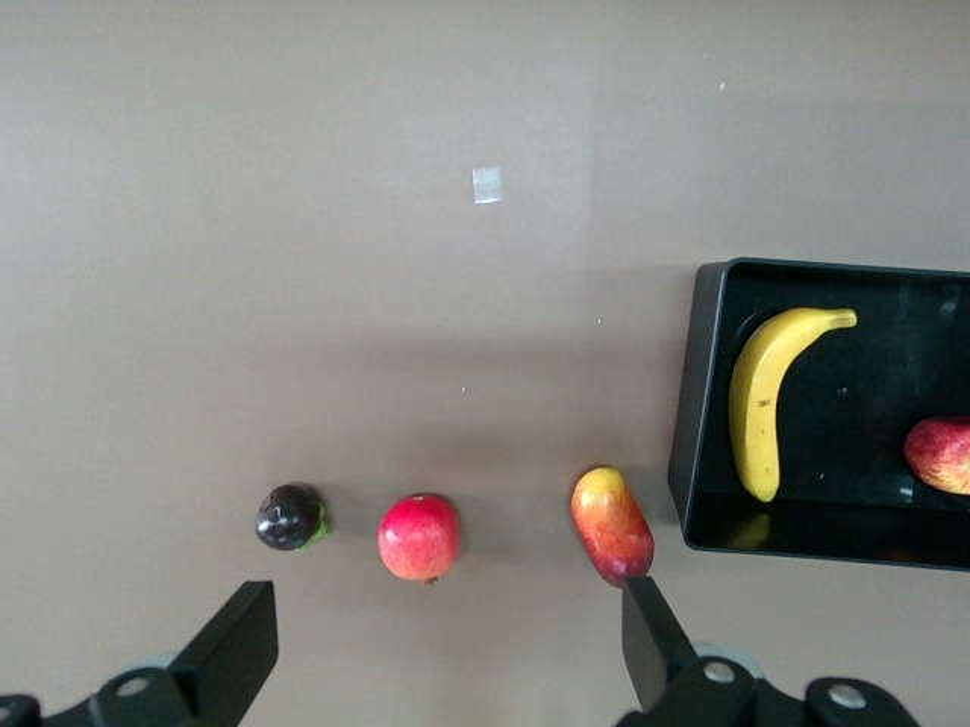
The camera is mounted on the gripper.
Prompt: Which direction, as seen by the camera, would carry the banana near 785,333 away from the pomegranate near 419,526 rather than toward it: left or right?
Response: right

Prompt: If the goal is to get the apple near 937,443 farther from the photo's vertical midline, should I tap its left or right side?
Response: left

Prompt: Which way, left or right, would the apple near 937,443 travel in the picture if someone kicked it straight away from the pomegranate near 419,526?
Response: right

